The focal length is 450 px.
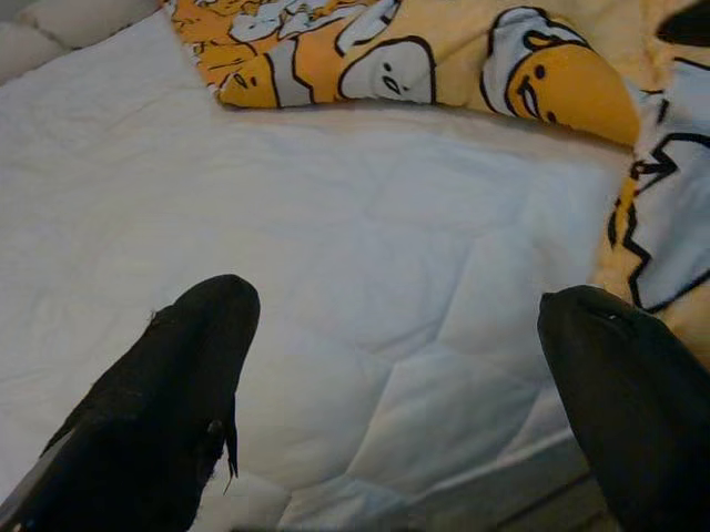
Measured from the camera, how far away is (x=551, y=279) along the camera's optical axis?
12.58 inches

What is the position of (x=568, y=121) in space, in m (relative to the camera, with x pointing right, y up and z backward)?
(0.167, 0.119, -0.362)

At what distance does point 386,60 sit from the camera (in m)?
0.44

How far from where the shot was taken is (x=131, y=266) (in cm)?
42.8

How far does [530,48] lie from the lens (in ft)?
1.21

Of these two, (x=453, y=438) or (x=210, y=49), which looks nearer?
(x=453, y=438)

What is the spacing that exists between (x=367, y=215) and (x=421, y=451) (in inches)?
7.54

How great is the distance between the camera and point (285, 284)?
363 millimetres

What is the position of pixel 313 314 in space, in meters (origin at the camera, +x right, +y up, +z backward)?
(-0.035, -0.034, -0.341)

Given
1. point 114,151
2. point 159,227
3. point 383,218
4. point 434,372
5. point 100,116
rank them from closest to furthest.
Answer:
point 434,372
point 383,218
point 159,227
point 114,151
point 100,116

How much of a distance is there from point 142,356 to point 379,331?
0.26m

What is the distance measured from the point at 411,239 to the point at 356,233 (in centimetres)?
4.8

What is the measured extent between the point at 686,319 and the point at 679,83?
0.541 feet

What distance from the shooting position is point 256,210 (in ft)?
1.43

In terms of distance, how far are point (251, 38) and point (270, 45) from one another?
2.36 inches

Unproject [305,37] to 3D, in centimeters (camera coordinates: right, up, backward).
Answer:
(-6.3, 26.7, -51.6)

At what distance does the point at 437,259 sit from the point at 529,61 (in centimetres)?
18.4

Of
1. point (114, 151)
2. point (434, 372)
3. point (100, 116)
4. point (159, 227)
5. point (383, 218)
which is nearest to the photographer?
point (434, 372)

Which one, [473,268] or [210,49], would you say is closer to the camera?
[473,268]

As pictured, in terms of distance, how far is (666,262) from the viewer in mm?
294

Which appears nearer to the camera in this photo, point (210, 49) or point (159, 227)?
point (159, 227)

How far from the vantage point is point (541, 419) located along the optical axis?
33.2cm

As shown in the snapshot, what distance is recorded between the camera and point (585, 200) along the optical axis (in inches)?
13.27
